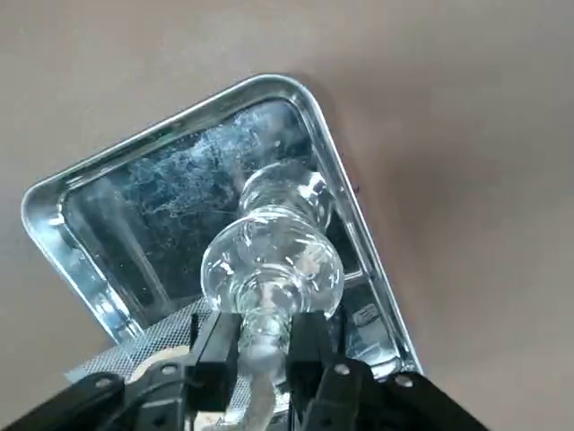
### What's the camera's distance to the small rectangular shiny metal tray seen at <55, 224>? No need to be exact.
24 cm.

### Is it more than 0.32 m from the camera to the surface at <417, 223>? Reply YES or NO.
NO.

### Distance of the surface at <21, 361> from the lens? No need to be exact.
30 cm.

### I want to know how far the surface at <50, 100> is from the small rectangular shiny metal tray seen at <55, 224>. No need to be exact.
8 cm.

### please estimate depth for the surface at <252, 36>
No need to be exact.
20 cm.

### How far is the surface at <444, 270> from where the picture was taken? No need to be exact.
24 cm.

